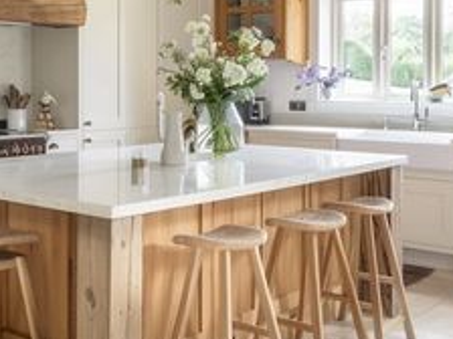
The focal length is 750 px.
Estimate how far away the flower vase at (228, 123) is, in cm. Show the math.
Edge pixels: (205, 105), (205, 154)
True span ~ 25.4 cm
Span in pixels = 154 - 105 = 49 px
Distance from the camera = focal length * true span / span in pixels = 750 * 25.4 / 49 = 388.8 cm
